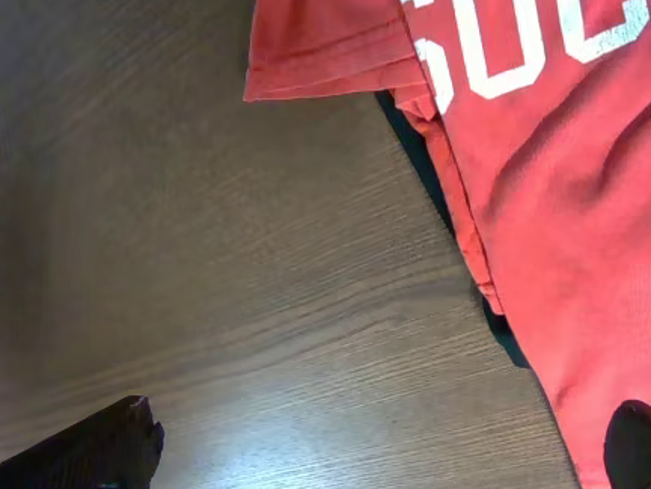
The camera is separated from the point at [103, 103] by 29.2 centimeters.
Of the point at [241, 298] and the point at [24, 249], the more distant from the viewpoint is the point at [24, 249].
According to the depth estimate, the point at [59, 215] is 33.0 centimeters from the camera.
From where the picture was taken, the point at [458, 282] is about 23.3 centimeters away.
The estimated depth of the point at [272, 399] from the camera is 29.9 centimeters.
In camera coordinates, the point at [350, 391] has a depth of 27.4 centimeters.
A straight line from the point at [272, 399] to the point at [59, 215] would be 17.8 centimeters long.
